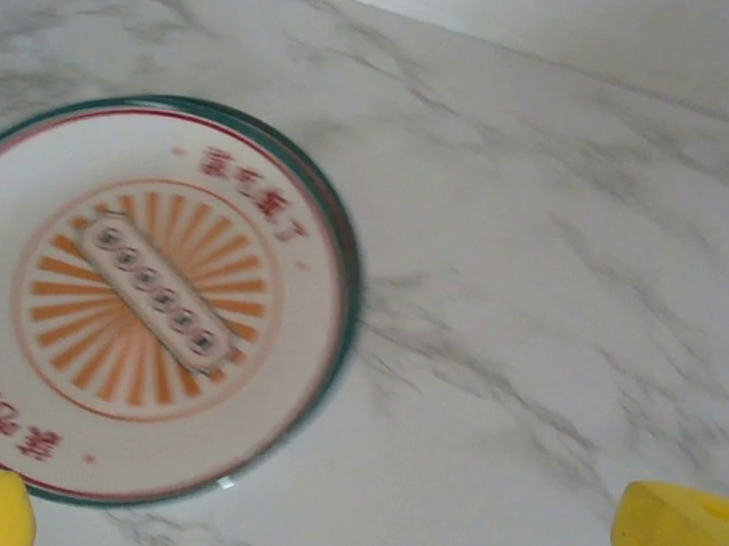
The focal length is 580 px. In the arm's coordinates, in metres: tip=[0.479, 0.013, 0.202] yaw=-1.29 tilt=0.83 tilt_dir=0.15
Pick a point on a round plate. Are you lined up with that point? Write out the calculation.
Round plate: at (128, 286)
Spot straight below the gripper: (267, 509)
Gap right in the image ≈ -0.072 m
Gap up in the image ≈ 0.103 m
Image right, in the arm's axes = (cos(yaw), sin(yaw)) = (cos(-1.29), sin(-1.29)) = (0.277, -0.961)
Image up, in the arm's axes = (-sin(yaw), cos(yaw)) = (0.961, 0.277)
Move = gap right · image right + gap up · image up = -0.072 · (0.277, -0.961) + 0.103 · (0.961, 0.277) = (0.079, 0.098) m
Target = tip + move = (0.479, 0.013) + (0.079, 0.098) = (0.558, 0.111) m
Distance to move = √(0.079² + 0.098²) = 0.126 m
Lined up (within 0.02 m)? 0.126 ≥ 0.02, so no
